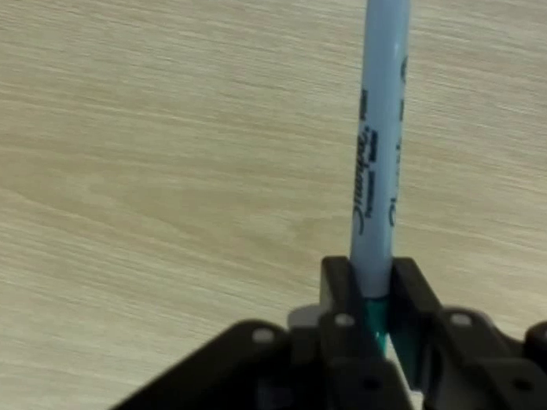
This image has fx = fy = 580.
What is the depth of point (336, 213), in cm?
39.2
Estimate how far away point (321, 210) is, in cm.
39.3
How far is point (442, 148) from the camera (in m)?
0.37
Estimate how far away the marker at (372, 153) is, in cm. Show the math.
Actual span: about 1.1 cm
Edge pixels: (356, 152), (399, 155)
Span in the image = sqrt((399 - 356)^2 + (155 - 152)^2) = 43 px
Depth = focal length * actual span / span in the image = 580 * 1.1 / 43 = 14.8 cm
